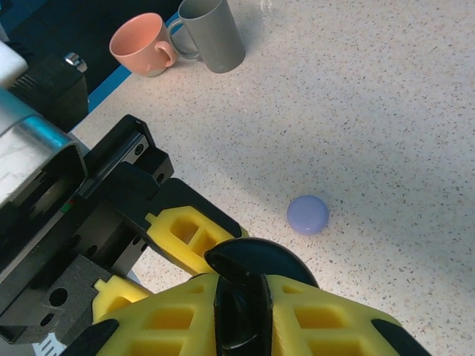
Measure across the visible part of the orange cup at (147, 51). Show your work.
Real size ≈ 12.7 cm
Endpoints: (126, 22), (162, 72)
Apparent size = √((162 − 126)² + (72 − 22)²) = 62 px
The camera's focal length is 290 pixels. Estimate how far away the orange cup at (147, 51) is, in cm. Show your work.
Distance from the camera = focal length × real size / apparent size = 290 × 12.7 / 62 = 59.4 cm
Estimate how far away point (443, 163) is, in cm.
33.7
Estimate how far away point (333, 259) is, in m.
0.330
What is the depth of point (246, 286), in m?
0.099
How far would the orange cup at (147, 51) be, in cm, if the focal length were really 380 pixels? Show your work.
Distance from the camera = focal length × real size / apparent size = 380 × 12.7 / 62 = 77.8 cm
